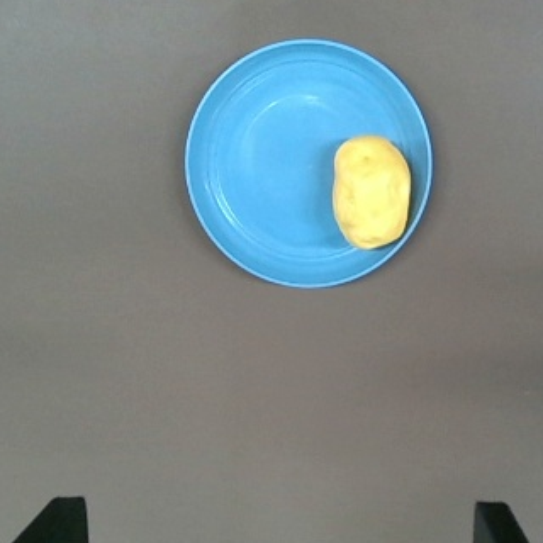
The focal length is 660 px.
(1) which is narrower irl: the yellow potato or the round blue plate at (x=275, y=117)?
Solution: the yellow potato
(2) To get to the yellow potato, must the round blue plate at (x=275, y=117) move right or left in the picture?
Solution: right
